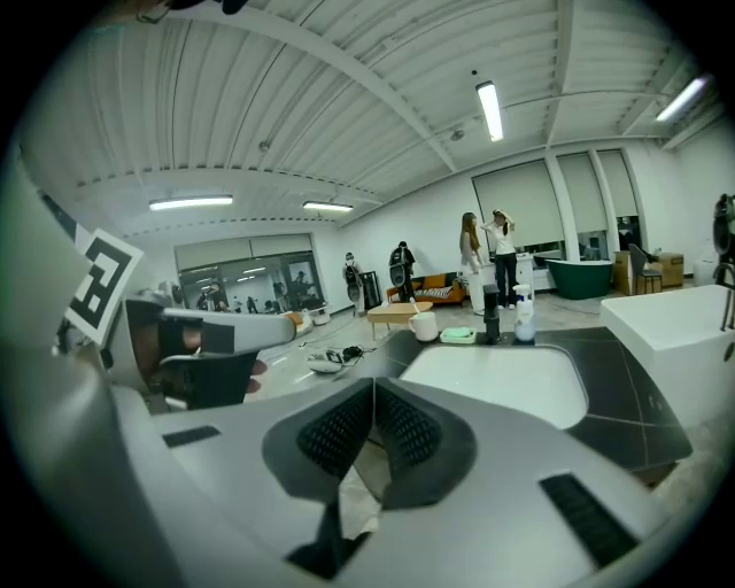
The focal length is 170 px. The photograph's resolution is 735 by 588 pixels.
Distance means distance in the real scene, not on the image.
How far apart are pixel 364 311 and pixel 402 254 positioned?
1.895 m

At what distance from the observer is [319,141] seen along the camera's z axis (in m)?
1.866

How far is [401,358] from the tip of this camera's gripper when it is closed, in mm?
489

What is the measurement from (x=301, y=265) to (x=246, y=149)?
3480 millimetres

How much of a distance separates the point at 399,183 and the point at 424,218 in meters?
1.048

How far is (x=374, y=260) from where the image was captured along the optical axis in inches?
199.82

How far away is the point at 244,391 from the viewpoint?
133 millimetres

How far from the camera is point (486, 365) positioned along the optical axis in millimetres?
398

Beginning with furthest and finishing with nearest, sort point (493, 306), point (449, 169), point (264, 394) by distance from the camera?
point (449, 169) → point (264, 394) → point (493, 306)

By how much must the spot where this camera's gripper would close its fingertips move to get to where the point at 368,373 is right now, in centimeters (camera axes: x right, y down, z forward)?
(-0.6, 19.6, 39.7)

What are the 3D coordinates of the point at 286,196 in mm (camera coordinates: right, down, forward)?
(-1785, -1998, 3131)

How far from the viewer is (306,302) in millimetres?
4867

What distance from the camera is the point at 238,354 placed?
0.105 metres

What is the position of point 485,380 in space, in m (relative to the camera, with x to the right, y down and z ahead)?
(0.272, 0.213, 0.349)

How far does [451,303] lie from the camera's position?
358.9cm

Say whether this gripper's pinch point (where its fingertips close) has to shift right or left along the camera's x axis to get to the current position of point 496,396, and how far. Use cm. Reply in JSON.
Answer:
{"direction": "right", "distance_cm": 27.3}

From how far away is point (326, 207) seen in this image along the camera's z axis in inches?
128.78

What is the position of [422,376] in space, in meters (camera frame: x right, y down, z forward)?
(0.136, 0.228, 0.437)

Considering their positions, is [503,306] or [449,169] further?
[449,169]

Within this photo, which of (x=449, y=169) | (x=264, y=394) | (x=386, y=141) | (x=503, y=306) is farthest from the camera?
(x=449, y=169)

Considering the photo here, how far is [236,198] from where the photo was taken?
8.150ft

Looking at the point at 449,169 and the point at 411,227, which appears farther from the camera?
the point at 411,227

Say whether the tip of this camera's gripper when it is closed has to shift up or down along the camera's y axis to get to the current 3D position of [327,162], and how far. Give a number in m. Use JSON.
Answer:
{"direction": "up", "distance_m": 2.170}

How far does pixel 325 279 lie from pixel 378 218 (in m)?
2.386

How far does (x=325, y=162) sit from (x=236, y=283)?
134.25 inches

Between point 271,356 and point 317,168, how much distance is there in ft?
11.285

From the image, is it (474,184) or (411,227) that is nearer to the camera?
(474,184)
